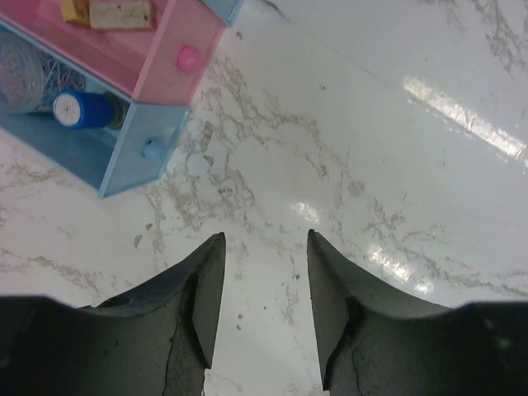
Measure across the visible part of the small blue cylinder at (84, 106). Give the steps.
Real span ≈ 2.6 cm
Opposite edges: (84, 91), (84, 128)
Span in pixels = 128 - 91 = 37 px
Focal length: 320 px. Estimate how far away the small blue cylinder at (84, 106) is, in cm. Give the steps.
Distance = focal length · real span / span in pixels = 320 · 2.6 / 37 = 22.5 cm
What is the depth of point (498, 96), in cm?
23.0
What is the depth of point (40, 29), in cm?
23.7
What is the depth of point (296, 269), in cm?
28.9
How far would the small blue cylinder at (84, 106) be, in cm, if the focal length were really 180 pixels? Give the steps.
Distance = focal length · real span / span in pixels = 180 · 2.6 / 37 = 12.6 cm
